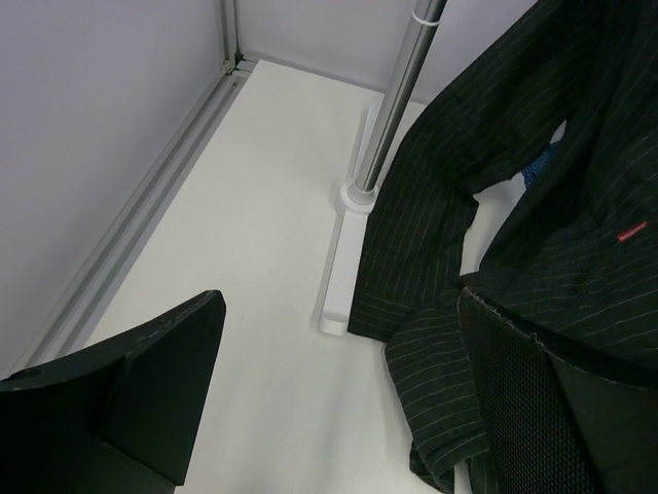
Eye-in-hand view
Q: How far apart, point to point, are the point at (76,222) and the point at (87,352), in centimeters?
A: 41.6cm
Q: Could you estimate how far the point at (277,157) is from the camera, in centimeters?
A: 55.6cm
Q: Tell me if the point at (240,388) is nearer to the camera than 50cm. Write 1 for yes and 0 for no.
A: 1
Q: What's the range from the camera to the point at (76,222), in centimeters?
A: 43.5cm
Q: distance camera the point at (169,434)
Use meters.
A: 0.104m
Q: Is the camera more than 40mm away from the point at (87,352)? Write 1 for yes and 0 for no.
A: 1
